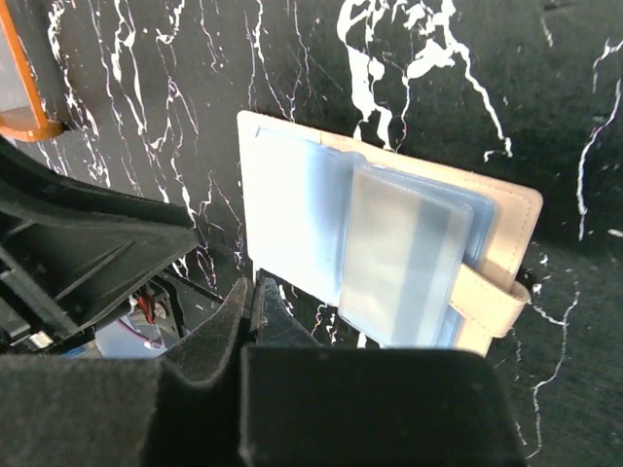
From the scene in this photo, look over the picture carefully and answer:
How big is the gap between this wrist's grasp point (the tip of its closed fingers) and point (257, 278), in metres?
0.159

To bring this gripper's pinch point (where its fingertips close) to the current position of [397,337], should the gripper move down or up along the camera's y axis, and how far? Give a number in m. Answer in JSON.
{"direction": "down", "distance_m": 0.035}

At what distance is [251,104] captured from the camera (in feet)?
0.778

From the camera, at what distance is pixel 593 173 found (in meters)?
0.149

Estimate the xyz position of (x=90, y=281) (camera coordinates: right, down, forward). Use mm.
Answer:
(-117, 25, 213)

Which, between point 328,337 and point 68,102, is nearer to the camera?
point 328,337

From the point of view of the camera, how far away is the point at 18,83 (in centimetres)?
42.5

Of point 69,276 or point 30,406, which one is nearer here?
point 30,406

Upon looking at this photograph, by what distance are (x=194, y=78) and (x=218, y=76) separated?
0.024m

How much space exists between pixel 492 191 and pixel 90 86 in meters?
0.339

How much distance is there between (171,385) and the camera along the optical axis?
4.0cm

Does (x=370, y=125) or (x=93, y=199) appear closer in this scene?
(x=370, y=125)

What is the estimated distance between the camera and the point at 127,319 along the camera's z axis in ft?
1.845

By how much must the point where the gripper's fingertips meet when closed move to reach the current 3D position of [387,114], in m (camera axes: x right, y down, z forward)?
(0.053, -0.071, 0.039)

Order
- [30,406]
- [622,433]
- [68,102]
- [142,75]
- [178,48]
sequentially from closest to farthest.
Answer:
[30,406] < [622,433] < [178,48] < [142,75] < [68,102]

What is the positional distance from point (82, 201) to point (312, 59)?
138 millimetres

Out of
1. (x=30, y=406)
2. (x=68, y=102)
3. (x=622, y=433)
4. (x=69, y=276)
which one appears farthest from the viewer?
(x=68, y=102)

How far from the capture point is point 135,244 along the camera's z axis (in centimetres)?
21.9

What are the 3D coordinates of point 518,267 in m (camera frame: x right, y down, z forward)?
(0.080, 0.013, 0.171)

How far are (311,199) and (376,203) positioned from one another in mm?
41

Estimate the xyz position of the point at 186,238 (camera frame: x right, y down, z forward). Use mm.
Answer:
(-71, 3, 233)

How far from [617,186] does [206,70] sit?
0.688 ft

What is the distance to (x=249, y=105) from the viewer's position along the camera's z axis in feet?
0.782

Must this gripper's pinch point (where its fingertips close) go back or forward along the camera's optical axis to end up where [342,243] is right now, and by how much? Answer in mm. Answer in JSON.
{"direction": "forward", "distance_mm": 76}

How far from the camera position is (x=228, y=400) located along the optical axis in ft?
0.209

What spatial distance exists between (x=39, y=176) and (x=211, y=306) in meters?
0.205

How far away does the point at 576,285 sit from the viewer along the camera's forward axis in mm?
167
